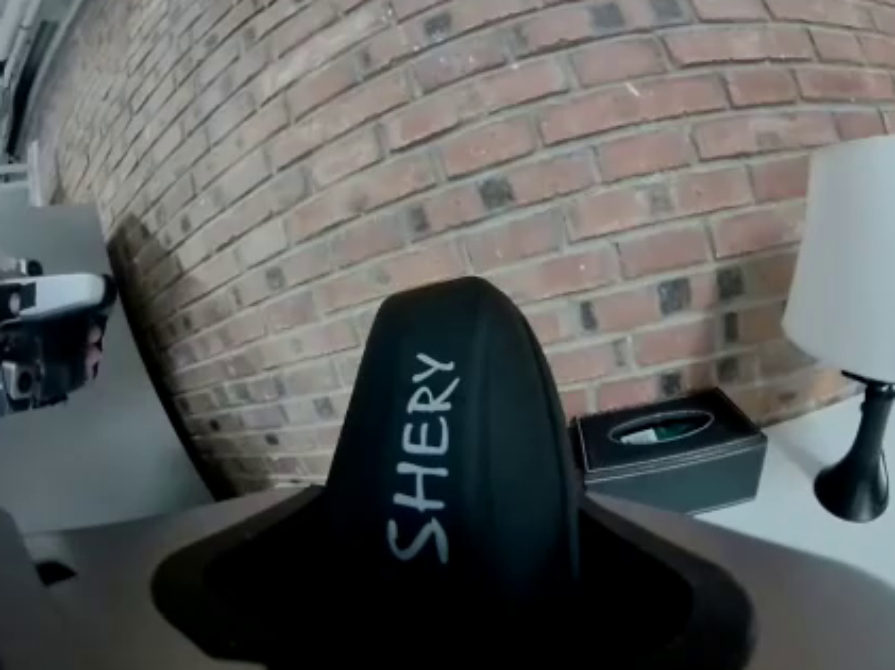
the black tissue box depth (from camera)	276 millimetres
